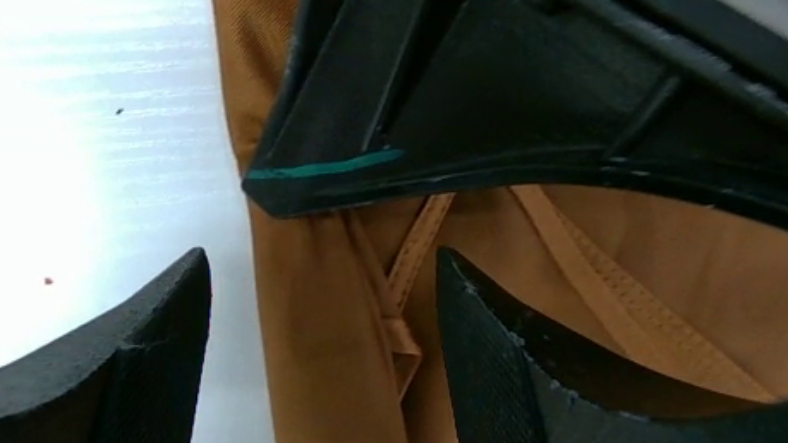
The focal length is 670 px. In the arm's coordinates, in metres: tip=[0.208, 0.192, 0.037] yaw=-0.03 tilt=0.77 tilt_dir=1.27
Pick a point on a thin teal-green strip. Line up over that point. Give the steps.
Thin teal-green strip: pixel (323, 167)
Spot straight below the gripper: (297, 238)
Offset right in the image ≈ -0.001 m
Offset up in the image ≈ 0.021 m
Image right, in the arm's axes = (cos(yaw), sin(yaw)) = (cos(-0.03), sin(-0.03)) = (1.000, -0.030)
Image up, in the arm's axes = (-sin(yaw), cos(yaw)) = (0.030, 1.000)
Move = offset right × image right + offset up × image up = -0.001 × (1.000, -0.030) + 0.021 × (0.030, 1.000) = (0.000, 0.021) m
Goal = tip + move = (0.208, 0.192) + (0.000, 0.021) = (0.208, 0.213) m
Distance to move = √(0.000² + 0.021²) = 0.021 m
Already lined up (within 0.02 m)? 0.021 ≥ 0.02, so no
